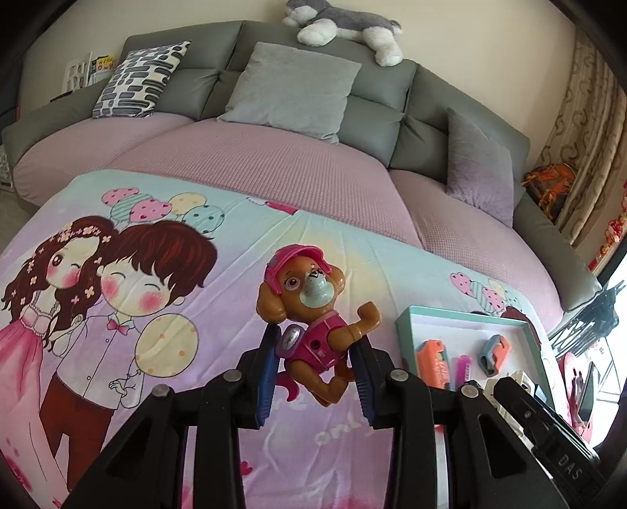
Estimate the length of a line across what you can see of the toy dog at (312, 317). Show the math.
Physical size: about 6.8 cm
Opposite edges: (281, 385), (335, 267)
Size in the image = sqrt((335 - 281)^2 + (385 - 267)^2) = 130 px
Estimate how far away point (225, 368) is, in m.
0.187
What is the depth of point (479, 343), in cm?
27.5
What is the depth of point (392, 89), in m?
0.752
